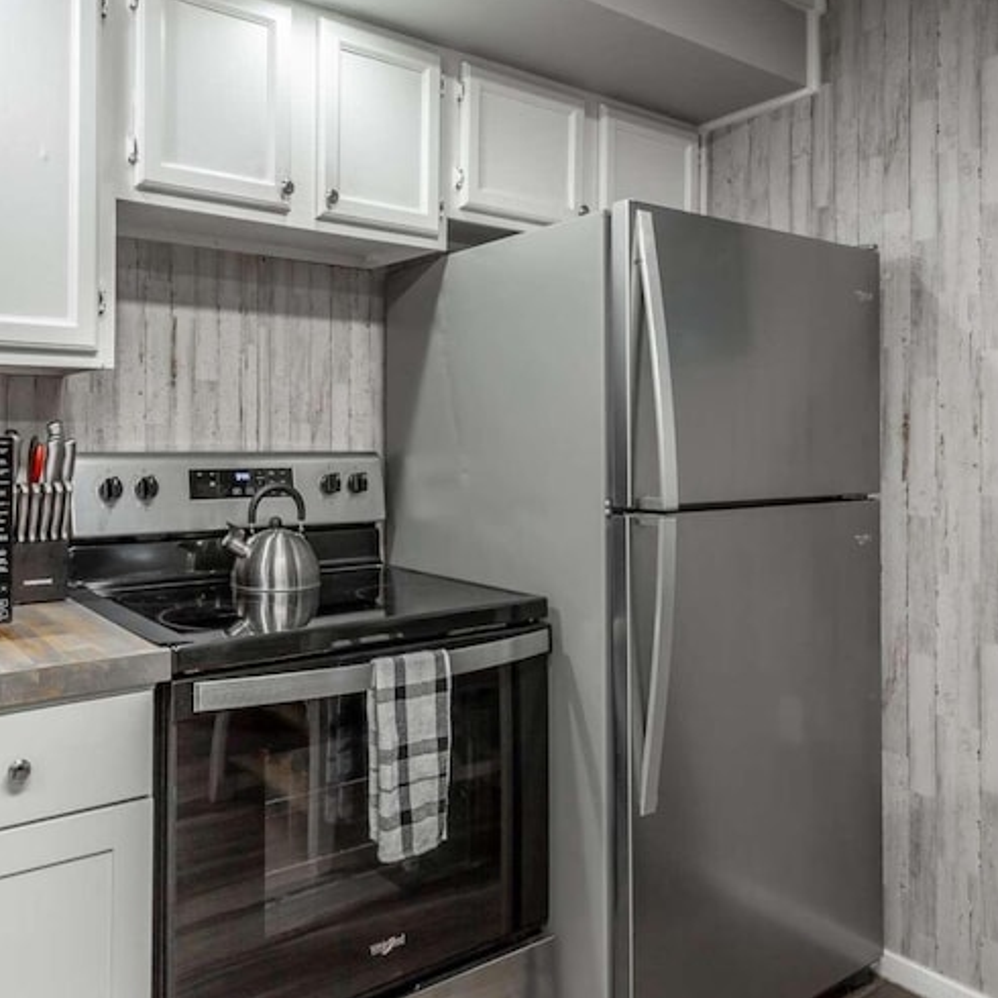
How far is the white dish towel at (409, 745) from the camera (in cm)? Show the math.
Opposite edges: (407, 653), (407, 863)
Actual size ≈ 36.4 cm
Size in the image = 863 − 653 = 210 px
Focal length ≈ 980 px
Distance = focal length × actual size ÷ size in the image = 980 × 36.4 ÷ 210 = 169.9 cm
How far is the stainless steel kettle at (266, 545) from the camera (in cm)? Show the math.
Opposite edges: (272, 481), (272, 594)
Actual size ≈ 22.4 cm
Size in the image = 594 − 481 = 113 px
Distance = focal length × actual size ÷ size in the image = 980 × 22.4 ÷ 113 = 194.3 cm
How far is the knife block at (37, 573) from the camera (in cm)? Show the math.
Opposite edges: (40, 540), (40, 603)
Actual size ≈ 12.2 cm
Size in the image = 603 − 540 = 63 px
Distance = focal length × actual size ÷ size in the image = 980 × 12.2 ÷ 63 = 189.8 cm
